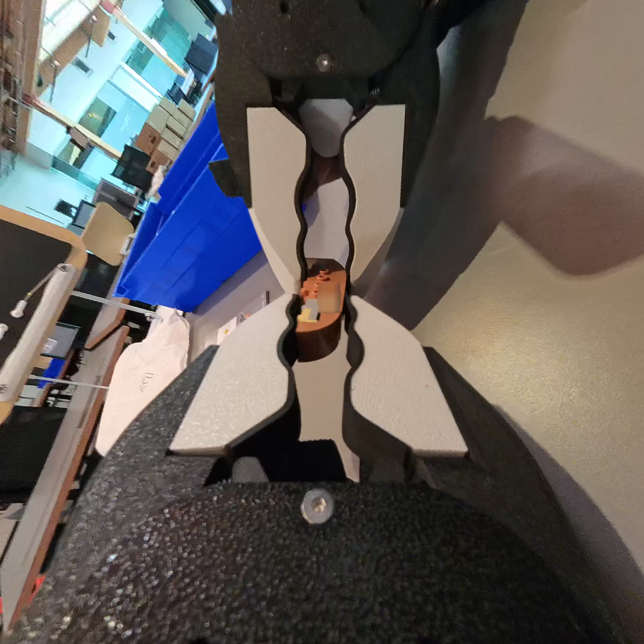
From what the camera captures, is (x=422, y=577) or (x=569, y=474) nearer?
(x=422, y=577)

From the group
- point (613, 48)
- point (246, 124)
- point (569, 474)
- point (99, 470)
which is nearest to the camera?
point (99, 470)

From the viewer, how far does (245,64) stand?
113 millimetres

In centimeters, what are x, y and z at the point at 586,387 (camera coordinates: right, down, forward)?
(10.2, 2.5, 10.5)

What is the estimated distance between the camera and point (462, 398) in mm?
75

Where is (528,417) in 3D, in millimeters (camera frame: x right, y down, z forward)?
(86, 40, 113)

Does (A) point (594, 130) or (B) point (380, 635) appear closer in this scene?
(B) point (380, 635)

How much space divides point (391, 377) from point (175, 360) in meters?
0.361

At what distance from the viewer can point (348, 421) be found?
0.235ft

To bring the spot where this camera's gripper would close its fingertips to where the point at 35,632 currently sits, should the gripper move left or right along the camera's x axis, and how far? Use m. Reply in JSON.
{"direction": "left", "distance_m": 0.040}

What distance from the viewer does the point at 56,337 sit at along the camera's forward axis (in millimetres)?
1820

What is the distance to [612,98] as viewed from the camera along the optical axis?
0.133m

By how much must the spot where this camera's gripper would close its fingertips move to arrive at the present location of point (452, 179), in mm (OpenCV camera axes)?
(88, -84, 39)

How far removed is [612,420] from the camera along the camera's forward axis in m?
0.097

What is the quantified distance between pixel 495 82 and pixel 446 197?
8.9cm

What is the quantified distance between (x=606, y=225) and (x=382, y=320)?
109 millimetres

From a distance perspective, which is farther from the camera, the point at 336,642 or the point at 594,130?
the point at 594,130

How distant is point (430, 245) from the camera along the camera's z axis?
175mm

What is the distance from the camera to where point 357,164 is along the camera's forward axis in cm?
12.3

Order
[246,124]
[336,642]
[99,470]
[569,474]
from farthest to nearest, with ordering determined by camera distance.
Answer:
[246,124]
[569,474]
[99,470]
[336,642]

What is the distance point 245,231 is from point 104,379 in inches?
58.53

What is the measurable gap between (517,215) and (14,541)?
2460mm

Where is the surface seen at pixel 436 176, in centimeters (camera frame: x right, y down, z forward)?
(8.1, -10.3, 19.2)

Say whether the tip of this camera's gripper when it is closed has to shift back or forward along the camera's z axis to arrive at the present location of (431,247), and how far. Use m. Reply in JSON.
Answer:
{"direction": "forward", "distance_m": 0.032}

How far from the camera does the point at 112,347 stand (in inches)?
56.91

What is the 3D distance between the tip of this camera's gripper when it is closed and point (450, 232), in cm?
9.6

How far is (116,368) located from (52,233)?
249mm
